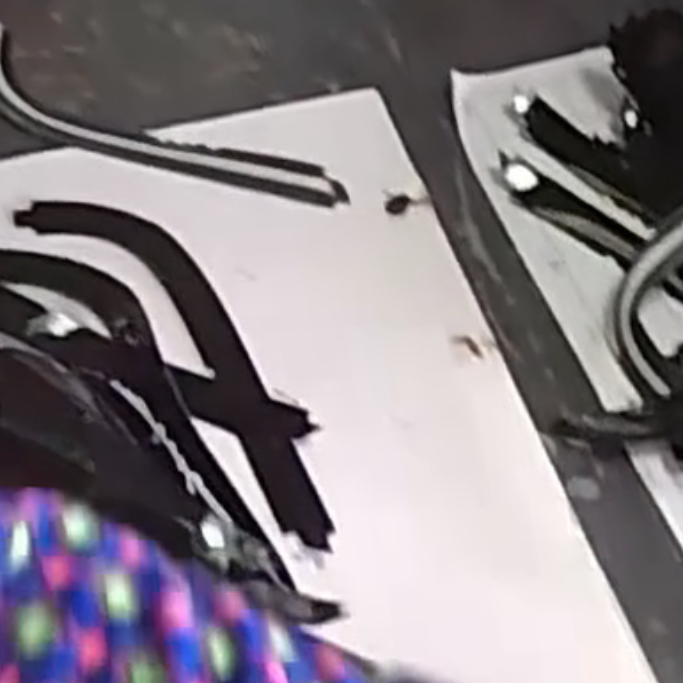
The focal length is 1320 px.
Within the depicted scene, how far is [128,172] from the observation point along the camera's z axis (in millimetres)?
600

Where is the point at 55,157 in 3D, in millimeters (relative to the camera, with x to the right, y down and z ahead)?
(-132, -85, 601)

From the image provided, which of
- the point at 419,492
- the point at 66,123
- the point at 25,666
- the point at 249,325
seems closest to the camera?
the point at 25,666

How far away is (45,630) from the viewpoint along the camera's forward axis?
0.893 feet

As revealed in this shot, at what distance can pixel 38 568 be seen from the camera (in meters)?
0.28

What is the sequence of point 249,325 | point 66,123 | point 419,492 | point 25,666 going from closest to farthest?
1. point 25,666
2. point 419,492
3. point 249,325
4. point 66,123

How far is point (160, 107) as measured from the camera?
2.067 ft

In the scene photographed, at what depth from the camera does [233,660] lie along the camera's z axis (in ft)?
0.96

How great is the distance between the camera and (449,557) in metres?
0.48

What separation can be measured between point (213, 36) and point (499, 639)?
34.3cm

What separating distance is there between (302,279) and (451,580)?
0.506ft

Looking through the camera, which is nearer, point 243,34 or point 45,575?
point 45,575

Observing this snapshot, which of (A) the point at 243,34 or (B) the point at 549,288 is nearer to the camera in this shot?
(B) the point at 549,288

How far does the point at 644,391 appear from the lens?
1.749 feet

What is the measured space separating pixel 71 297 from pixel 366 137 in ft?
0.52

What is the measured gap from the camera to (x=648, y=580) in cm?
49.1

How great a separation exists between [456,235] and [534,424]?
98 mm

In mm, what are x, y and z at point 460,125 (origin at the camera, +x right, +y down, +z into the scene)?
(56, -102, 624)

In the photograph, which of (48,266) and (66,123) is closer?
(48,266)

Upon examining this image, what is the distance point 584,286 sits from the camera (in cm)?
57.3

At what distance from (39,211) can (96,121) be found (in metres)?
0.07

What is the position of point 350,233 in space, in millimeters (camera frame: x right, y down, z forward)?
(4, -48, 588)

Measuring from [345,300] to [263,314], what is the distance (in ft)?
0.12
